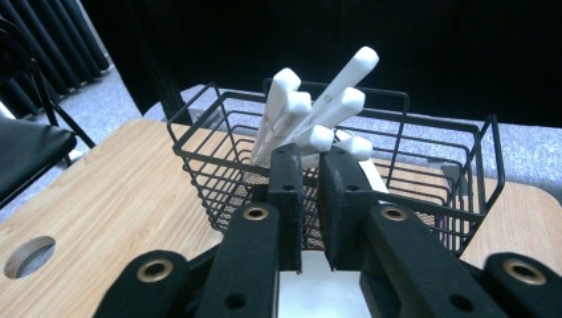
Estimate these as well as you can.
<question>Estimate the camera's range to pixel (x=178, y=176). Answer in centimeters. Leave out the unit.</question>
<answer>37.9</answer>
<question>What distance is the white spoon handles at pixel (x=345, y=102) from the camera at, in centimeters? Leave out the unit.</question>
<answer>9.1</answer>
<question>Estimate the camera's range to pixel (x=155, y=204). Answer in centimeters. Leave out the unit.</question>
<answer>34.9</answer>
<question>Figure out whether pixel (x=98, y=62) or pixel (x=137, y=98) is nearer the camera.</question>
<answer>pixel (x=137, y=98)</answer>
